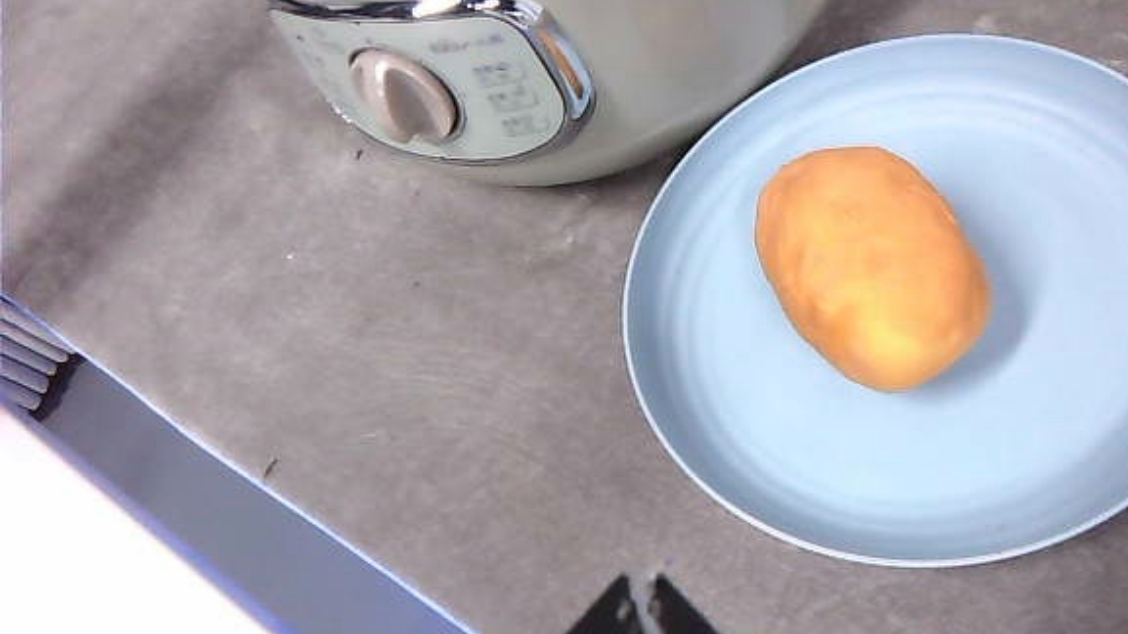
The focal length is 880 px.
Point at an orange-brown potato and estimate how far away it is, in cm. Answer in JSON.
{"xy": [874, 272], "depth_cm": 26.5}
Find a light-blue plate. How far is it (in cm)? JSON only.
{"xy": [1101, 216], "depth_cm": 30.6}
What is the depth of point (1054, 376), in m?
0.292
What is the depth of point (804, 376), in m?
0.317
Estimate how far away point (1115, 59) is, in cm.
33.3
